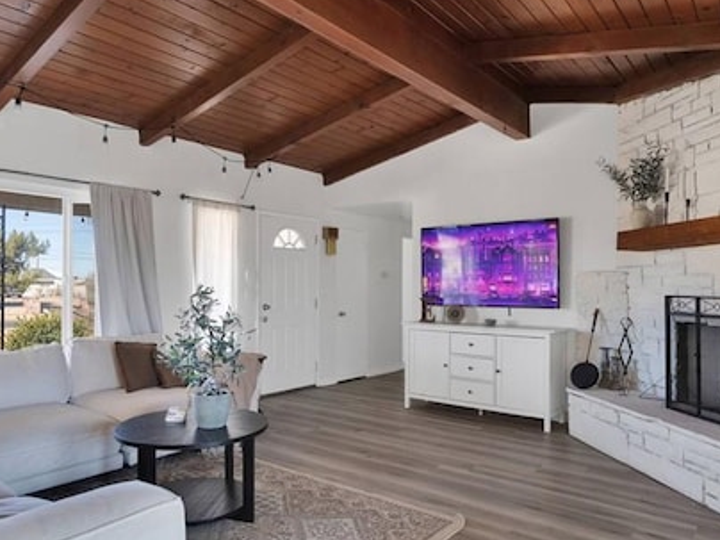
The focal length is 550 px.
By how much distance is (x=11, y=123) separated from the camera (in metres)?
4.00

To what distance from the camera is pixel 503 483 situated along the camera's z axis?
3.48 metres

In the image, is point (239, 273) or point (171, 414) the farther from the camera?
point (239, 273)

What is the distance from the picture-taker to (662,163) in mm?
4229

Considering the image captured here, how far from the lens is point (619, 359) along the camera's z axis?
4573 mm

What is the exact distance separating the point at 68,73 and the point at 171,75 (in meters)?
0.71

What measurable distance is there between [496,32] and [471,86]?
0.43m

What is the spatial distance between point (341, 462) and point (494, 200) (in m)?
2.98

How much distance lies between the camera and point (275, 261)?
6135 millimetres

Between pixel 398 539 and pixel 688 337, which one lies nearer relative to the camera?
pixel 398 539

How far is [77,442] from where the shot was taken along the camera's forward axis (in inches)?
127

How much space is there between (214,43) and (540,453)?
3.76m

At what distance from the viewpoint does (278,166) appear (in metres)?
6.20

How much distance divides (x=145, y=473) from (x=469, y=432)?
2804 millimetres

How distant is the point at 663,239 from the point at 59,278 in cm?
460

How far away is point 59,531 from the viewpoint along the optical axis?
133 cm

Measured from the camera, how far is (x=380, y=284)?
7588 mm

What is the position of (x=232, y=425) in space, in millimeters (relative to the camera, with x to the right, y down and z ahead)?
(-698, 847, 2965)

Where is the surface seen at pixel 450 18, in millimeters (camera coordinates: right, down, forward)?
(590, -1658, 3624)

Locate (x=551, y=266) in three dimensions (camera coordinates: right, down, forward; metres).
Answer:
(1.75, -0.03, 5.06)

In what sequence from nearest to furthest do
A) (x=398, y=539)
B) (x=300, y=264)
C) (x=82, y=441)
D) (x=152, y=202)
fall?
(x=398, y=539) < (x=82, y=441) < (x=152, y=202) < (x=300, y=264)

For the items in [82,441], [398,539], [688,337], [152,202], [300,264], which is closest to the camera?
[398,539]

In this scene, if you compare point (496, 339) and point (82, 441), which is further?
point (496, 339)
